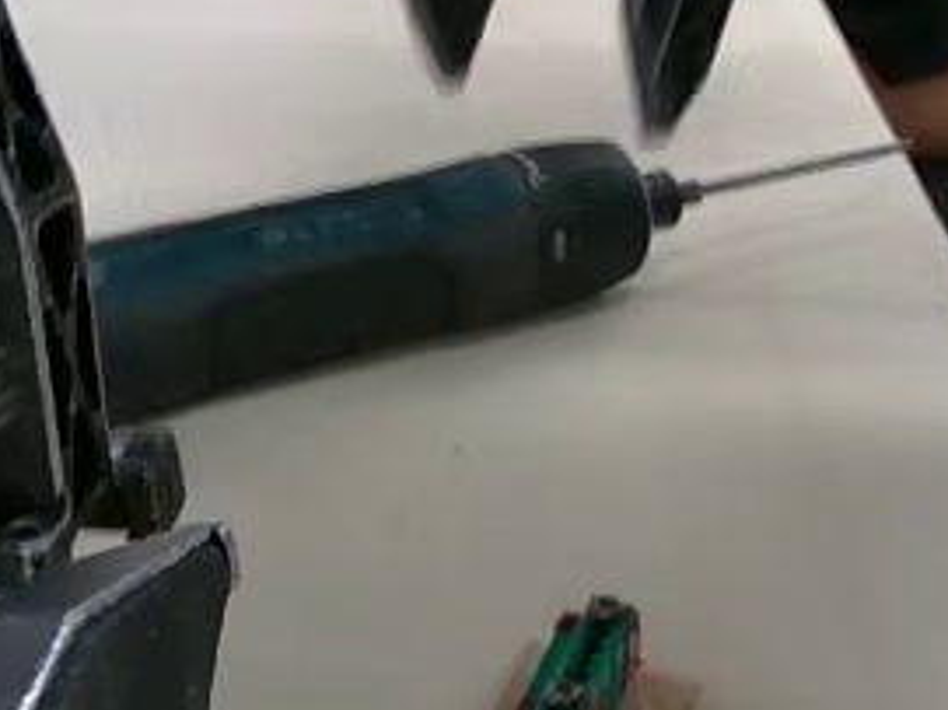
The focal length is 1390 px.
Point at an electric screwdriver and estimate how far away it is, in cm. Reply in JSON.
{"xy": [250, 295], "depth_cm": 29.7}
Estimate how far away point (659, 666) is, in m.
0.23
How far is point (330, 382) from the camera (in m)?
0.32
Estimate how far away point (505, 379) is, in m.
0.32
